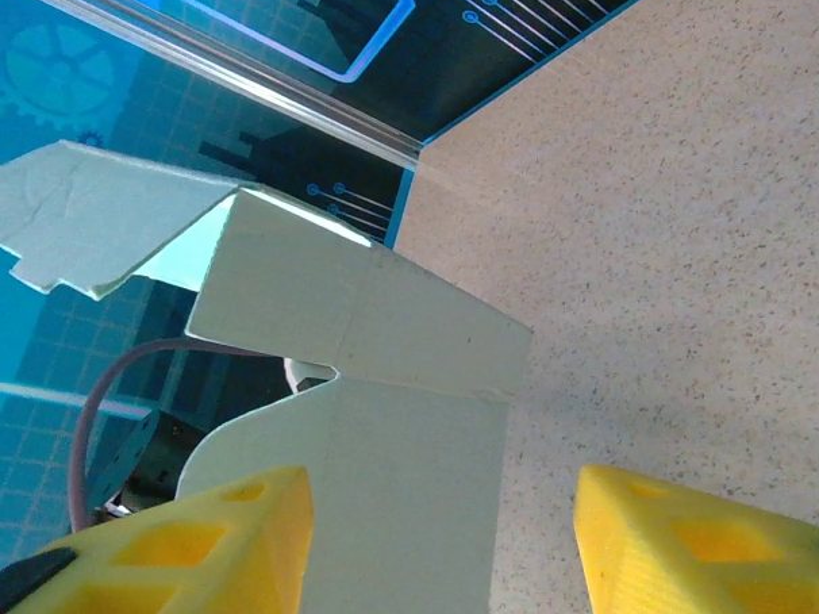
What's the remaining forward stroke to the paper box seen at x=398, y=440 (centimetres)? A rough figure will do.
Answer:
7 cm
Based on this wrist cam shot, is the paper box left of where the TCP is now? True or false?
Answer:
True
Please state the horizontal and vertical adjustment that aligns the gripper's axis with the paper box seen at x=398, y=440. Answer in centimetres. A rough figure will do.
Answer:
Left by 1 cm, down by 5 cm
